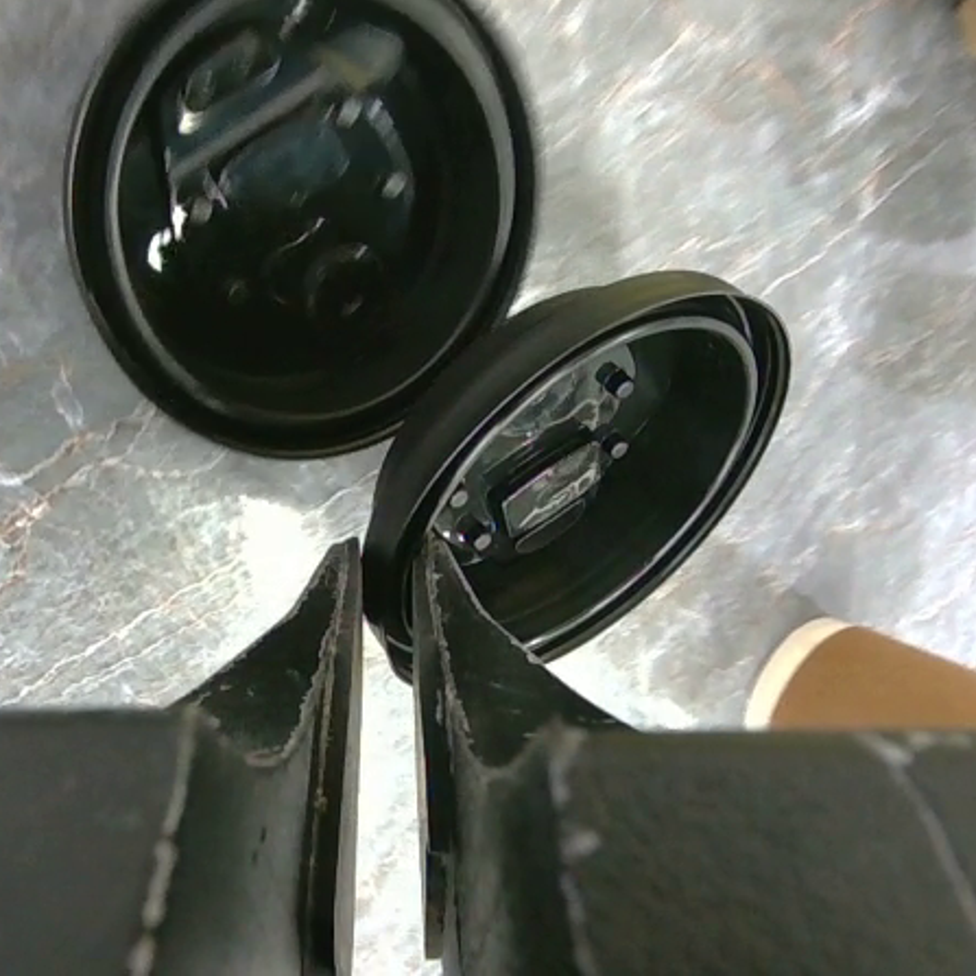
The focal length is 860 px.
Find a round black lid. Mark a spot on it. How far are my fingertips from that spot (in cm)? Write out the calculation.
Where the fingertips would meet: pixel (389, 562), depth: about 14.9 cm
Round black lid: pixel (302, 188), depth: about 15.6 cm
Ahead = object depth - fingertip depth = 15.6 - 14.9 = 0.7 cm
Right of the fingertips: about -1.6 cm
Down from the fingertips: about -6.7 cm
Distance = sqrt(ahead^2 + right^2 + down^2) = sqrt(0.7^2 + (-1.6)^2 + (-6.7)^2) = 6.9 cm
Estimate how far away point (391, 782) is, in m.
0.238
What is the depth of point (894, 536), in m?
0.337
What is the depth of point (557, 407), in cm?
16.3
